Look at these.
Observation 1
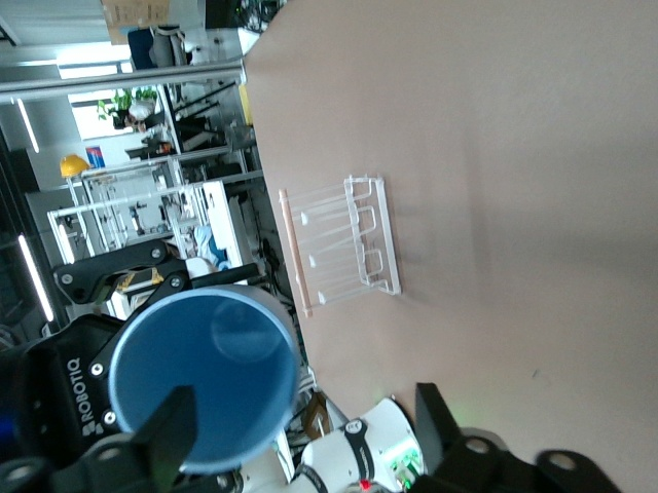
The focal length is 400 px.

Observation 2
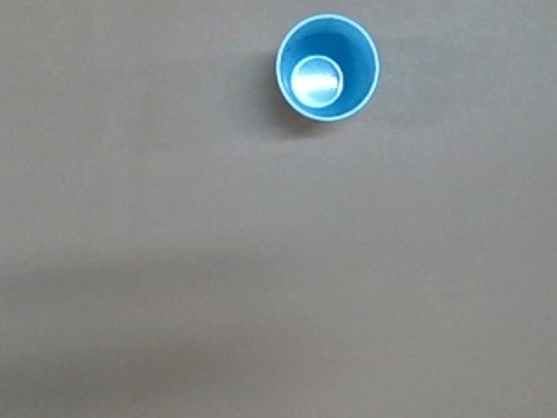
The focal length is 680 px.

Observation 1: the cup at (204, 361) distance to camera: 0.201 metres
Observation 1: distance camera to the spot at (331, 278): 1.003 metres
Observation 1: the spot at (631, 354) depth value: 0.403 metres
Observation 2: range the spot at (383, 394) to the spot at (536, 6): 0.390 metres
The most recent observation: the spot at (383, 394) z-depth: 0.657 metres
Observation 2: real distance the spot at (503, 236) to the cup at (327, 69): 0.228 metres
